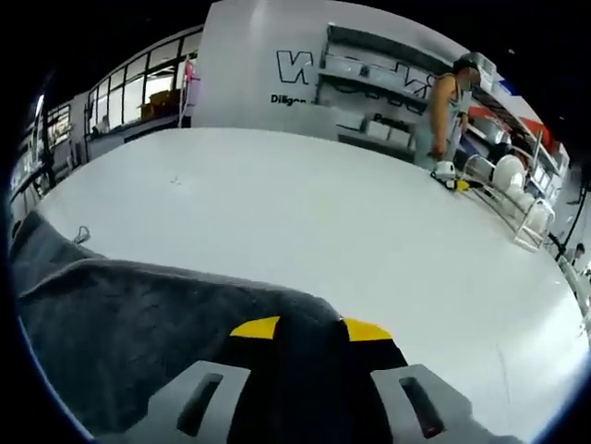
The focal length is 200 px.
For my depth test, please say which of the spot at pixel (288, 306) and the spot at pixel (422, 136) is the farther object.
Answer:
the spot at pixel (422, 136)
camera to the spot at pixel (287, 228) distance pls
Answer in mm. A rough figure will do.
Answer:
224mm
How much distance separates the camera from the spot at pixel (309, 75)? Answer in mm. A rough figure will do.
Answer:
1803mm
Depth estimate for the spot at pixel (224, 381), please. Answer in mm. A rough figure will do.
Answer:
52mm
